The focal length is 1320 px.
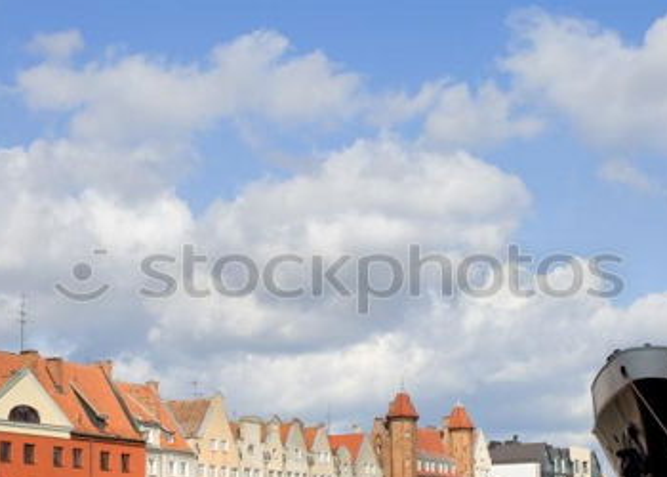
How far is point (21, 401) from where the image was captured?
74891 millimetres

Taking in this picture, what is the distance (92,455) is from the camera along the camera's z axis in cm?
7926

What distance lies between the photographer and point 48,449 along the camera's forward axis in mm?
75612

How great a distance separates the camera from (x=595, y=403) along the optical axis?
3401cm

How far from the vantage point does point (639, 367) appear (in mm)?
28633

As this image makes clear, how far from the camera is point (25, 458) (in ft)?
242

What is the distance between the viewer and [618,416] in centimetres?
3112
